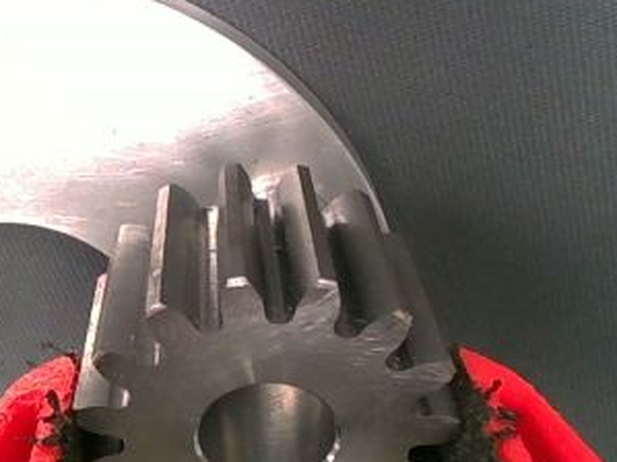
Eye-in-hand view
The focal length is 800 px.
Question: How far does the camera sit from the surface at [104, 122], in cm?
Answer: 12.3 cm

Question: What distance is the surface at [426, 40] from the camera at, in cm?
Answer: 12.9 cm

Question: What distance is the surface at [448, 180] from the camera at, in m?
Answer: 0.142 m

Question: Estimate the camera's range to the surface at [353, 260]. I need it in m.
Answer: 0.091 m

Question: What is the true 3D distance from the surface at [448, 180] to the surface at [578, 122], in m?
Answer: 0.023 m

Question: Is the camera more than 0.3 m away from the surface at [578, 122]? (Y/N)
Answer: N

